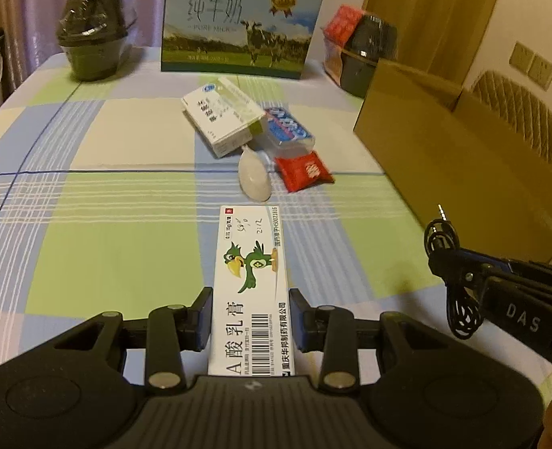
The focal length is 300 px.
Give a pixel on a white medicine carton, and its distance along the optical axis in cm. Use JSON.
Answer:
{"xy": [224, 117], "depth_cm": 32.4}

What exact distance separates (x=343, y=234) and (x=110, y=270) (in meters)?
0.21

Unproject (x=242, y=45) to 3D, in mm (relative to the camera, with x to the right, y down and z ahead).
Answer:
(-53, -315, 459)

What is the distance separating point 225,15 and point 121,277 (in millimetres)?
441

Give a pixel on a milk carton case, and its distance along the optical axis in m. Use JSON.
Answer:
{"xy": [240, 27], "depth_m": 0.431}

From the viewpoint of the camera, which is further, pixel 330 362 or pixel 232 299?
pixel 232 299

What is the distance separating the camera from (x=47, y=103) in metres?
0.34

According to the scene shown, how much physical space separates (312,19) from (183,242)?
17.94 inches

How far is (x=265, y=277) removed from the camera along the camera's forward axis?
14.7 centimetres

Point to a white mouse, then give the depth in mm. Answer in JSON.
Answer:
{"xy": [254, 177], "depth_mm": 297}

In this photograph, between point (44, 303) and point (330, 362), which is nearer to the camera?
point (330, 362)

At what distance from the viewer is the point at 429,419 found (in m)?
0.04

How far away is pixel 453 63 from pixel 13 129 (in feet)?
3.75

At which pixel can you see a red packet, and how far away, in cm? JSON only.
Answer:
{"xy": [304, 171], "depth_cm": 32.2}

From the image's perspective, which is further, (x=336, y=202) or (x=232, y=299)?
(x=336, y=202)

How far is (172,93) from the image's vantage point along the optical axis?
16.18 inches

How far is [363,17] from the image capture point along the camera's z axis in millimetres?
451

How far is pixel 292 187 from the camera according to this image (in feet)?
1.04

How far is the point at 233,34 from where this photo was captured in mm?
439

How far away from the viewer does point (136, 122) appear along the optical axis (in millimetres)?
343

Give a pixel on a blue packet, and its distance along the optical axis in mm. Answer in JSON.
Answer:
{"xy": [288, 127], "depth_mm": 344}

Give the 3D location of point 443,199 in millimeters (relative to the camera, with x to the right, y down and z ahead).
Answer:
(183, -26, 289)
